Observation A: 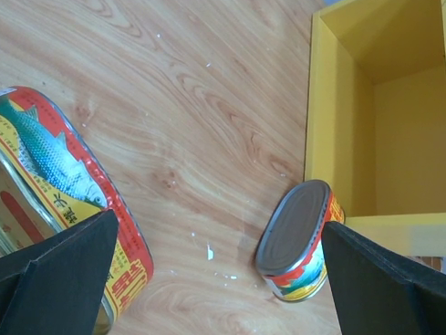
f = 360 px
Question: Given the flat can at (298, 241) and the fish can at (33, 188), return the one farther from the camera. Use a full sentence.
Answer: Depth comparison of the flat can at (298, 241) and the fish can at (33, 188): the farther is the flat can.

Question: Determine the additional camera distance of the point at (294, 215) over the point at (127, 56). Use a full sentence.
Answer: Subtracting the depth of the point at (127, 56) from that of the point at (294, 215) gives 0.097 m.

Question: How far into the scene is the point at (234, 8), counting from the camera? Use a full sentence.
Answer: Relative to the camera, the point at (234, 8) sits at a depth of 0.423 m.

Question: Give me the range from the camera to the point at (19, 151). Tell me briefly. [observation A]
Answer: The camera depth at the point at (19, 151) is 0.166 m.

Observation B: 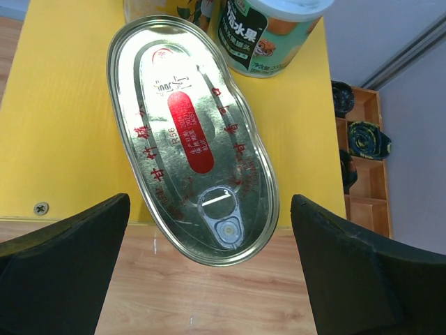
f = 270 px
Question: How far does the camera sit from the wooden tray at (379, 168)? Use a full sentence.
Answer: The wooden tray at (379, 168) has a depth from the camera of 0.574 m.

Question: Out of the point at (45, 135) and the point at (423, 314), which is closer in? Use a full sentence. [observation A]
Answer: For the point at (45, 135) versus the point at (423, 314), closer to the camera is the point at (423, 314).

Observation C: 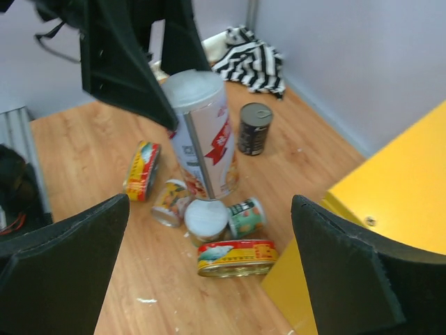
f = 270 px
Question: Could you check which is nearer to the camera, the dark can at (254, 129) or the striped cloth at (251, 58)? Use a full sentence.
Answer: In the comparison between the dark can at (254, 129) and the striped cloth at (251, 58), the closer to the camera is the dark can.

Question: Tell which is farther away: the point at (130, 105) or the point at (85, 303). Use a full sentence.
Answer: Of the point at (130, 105) and the point at (85, 303), the more remote from the camera is the point at (130, 105).

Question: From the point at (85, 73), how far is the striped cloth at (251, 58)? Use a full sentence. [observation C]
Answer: Measured in 3D, the distance from the point at (85, 73) to the striped cloth at (251, 58) is 0.688 m.

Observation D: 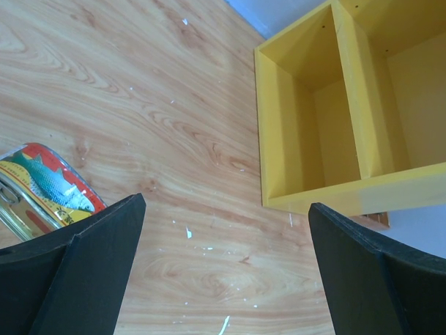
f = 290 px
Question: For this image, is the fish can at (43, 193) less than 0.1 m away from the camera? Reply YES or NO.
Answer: NO.

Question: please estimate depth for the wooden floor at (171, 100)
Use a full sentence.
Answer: Looking through the camera, the wooden floor at (171, 100) is about 0.423 m away.

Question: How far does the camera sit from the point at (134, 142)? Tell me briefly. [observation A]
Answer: The point at (134, 142) sits 0.293 m from the camera.

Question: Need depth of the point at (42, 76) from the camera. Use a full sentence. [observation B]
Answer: The point at (42, 76) has a depth from the camera of 0.182 m.

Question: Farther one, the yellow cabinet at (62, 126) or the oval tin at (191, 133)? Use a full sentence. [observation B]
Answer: Between the oval tin at (191, 133) and the yellow cabinet at (62, 126), the one that lies farther from the camera is the yellow cabinet.

